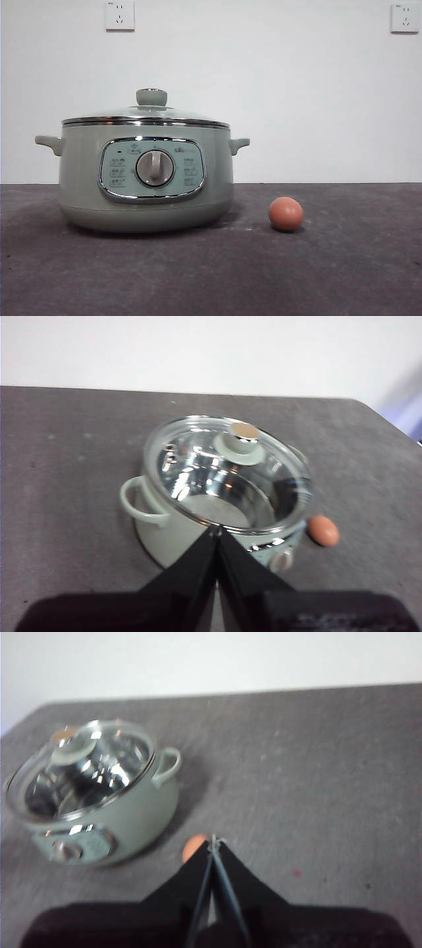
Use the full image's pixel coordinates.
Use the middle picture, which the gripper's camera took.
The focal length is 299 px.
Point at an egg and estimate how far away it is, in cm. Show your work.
Location: (324, 531)
Edges: (313, 541), (333, 521)
Apparent span = sqrt((333 - 313)**2 + (541 - 521)**2) = 28 px
True span ~ 4.9 cm
Depth = focal length * true span / apparent span = 299 * 4.9 / 28 = 52.3 cm
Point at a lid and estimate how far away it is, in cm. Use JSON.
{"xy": [227, 475], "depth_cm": 52.4}
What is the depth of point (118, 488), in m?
0.52
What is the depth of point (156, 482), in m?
0.35
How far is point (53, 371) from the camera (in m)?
0.69
